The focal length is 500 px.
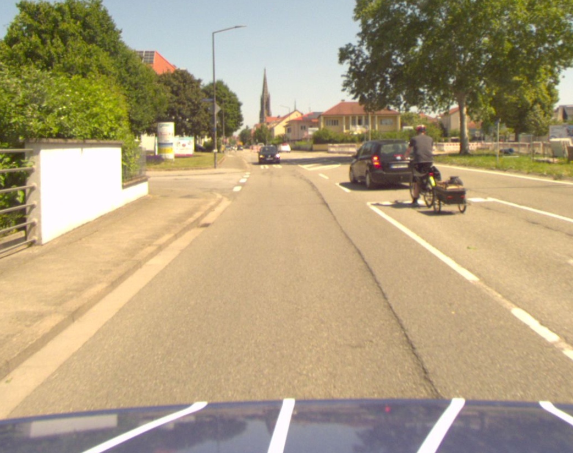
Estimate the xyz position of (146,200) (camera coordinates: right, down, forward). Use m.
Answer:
(-4.07, -0.83, 14.69)

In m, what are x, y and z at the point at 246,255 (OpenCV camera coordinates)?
(-0.61, 0.40, 7.74)

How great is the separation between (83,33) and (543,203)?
3358 cm

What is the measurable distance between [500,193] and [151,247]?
10.8 m

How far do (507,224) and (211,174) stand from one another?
19.4 m

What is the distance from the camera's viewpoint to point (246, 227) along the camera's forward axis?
10466 millimetres

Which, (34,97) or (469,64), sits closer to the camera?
(34,97)

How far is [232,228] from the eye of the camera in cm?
1047

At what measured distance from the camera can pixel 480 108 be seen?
43.4 meters

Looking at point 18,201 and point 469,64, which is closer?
point 18,201

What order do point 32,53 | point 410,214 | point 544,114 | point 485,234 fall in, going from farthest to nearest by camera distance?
point 544,114 > point 32,53 > point 410,214 > point 485,234

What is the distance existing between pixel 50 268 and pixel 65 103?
3.17m

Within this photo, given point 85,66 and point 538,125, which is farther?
point 538,125

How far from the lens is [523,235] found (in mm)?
8586

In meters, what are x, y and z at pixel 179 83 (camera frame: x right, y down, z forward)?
(-11.44, -15.32, 51.84)

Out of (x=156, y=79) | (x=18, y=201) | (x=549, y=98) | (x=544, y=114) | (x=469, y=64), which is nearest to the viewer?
(x=18, y=201)

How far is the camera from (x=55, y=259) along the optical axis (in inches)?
289

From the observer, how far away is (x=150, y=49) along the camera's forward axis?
7378 cm

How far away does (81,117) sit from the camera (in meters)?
9.39

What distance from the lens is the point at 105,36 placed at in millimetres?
34868

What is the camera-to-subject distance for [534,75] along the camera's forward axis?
106 feet

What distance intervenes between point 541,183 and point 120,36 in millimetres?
31518

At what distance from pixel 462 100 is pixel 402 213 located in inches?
1195
